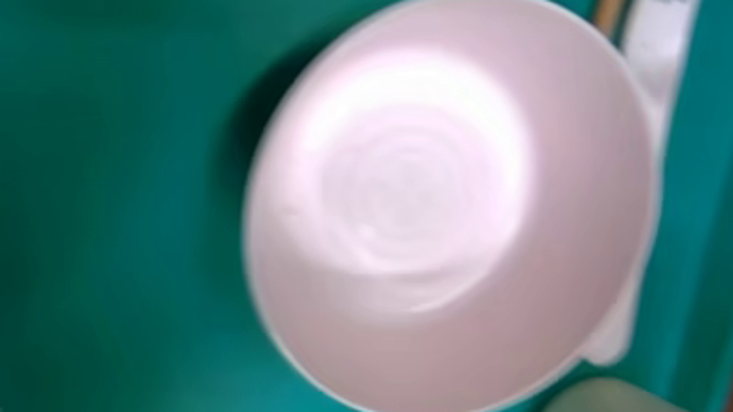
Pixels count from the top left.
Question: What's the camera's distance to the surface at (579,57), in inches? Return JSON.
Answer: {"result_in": 6.7}

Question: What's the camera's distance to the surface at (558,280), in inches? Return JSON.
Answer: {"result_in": 7.8}

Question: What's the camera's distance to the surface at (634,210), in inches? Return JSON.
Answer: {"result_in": 7.1}

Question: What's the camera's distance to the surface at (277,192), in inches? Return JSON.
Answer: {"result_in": 7.3}

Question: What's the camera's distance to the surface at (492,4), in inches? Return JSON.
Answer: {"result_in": 6.1}

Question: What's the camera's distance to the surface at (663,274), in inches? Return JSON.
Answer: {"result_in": 9.8}

